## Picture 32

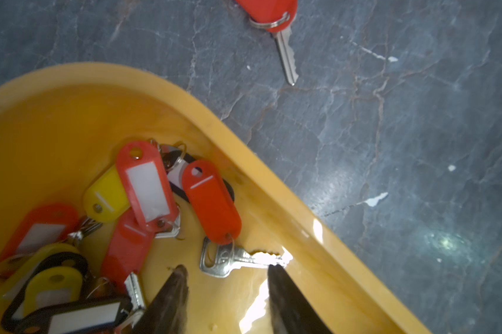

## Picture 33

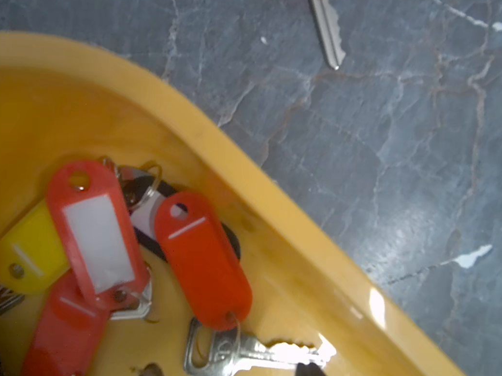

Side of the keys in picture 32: left.
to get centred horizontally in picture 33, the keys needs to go right.
